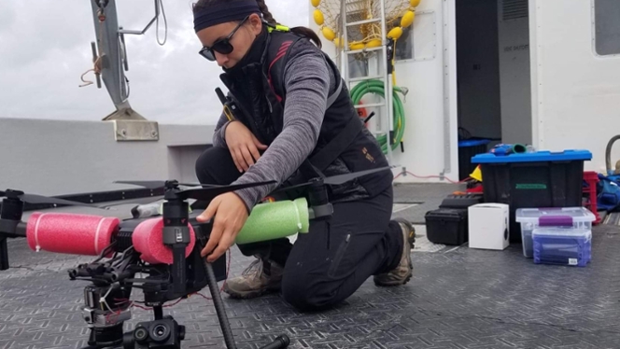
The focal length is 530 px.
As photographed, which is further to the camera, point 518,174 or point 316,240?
point 518,174

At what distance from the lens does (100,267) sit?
1.07 metres

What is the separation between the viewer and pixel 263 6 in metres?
1.84

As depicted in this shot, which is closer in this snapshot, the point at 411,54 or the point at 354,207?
the point at 354,207

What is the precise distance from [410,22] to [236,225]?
17.2 feet

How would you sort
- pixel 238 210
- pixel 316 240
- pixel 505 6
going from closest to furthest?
pixel 238 210 < pixel 316 240 < pixel 505 6

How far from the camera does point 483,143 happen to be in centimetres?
711

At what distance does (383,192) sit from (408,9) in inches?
175

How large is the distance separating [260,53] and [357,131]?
17.2 inches

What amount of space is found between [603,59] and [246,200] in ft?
16.0

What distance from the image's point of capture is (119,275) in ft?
3.43

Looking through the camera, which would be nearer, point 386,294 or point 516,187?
point 386,294

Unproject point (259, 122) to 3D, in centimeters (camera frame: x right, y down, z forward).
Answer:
(-18, -18, 185)

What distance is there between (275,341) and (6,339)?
2.74 ft

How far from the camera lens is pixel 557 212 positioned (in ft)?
8.70

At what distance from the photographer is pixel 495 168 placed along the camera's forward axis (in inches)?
116

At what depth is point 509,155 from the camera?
288 centimetres

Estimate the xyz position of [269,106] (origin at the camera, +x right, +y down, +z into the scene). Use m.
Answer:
(-0.13, -0.22, 1.75)

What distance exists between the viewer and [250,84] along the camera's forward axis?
68.7 inches

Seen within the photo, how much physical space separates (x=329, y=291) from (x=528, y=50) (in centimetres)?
722

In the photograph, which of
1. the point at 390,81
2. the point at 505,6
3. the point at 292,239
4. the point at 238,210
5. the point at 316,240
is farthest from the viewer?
the point at 505,6

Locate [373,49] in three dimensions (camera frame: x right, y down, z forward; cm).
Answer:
(71, -140, 604)

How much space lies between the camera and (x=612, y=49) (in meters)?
4.91
